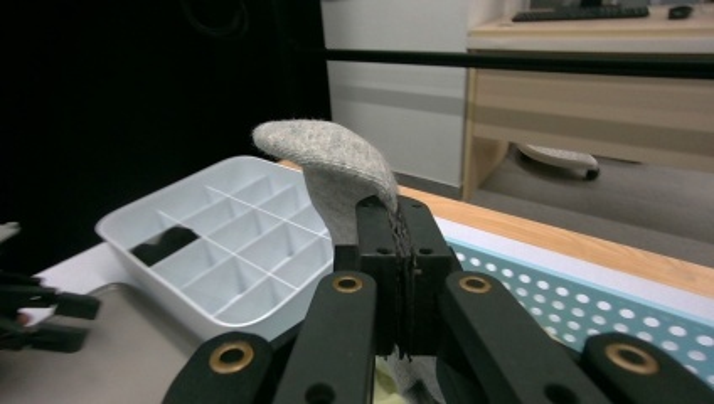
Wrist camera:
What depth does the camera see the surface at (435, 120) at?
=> The surface at (435, 120) sits about 159.8 cm away.
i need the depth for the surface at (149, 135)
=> 127.8 cm.
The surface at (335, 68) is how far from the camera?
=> Approximately 177.1 cm.
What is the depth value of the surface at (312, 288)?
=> It's roughly 33.4 cm from the lens.
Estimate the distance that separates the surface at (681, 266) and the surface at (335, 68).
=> Close to 159.7 cm.
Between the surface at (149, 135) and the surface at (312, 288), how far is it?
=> Approximately 120.9 cm.
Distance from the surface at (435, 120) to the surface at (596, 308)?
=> Somewhere around 138.9 cm.
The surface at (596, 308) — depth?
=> I'd say 29.1 cm.
